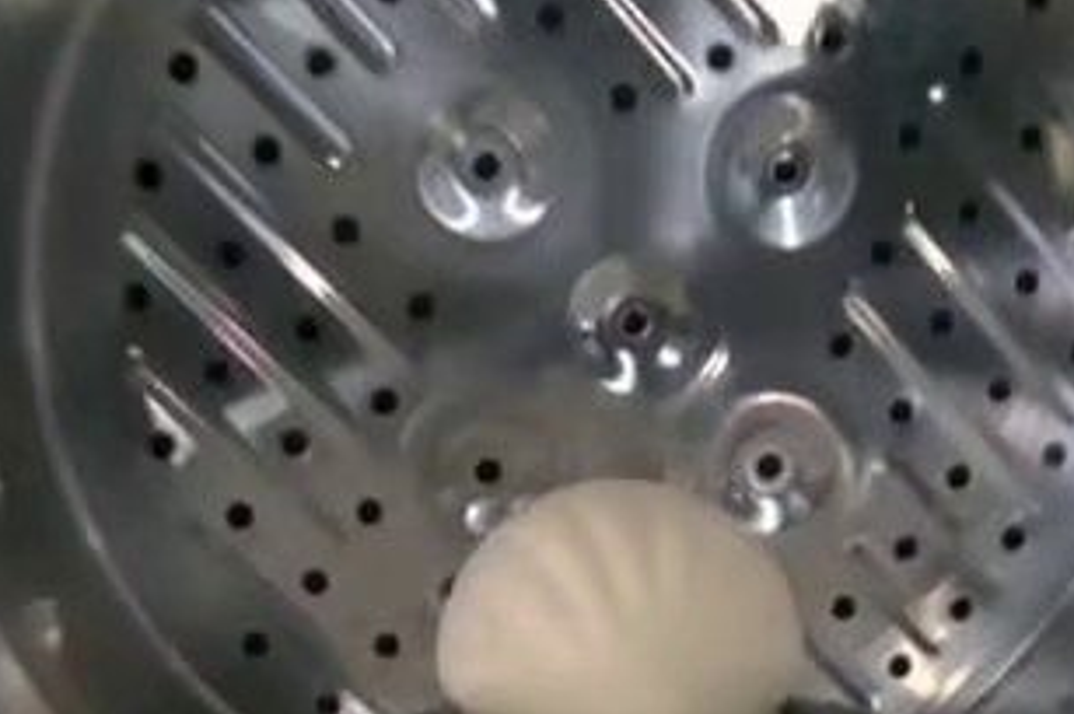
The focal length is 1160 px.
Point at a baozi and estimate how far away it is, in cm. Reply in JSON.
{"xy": [624, 645], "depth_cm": 23.2}
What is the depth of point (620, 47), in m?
0.267
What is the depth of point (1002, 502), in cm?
30.2
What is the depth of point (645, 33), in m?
0.267
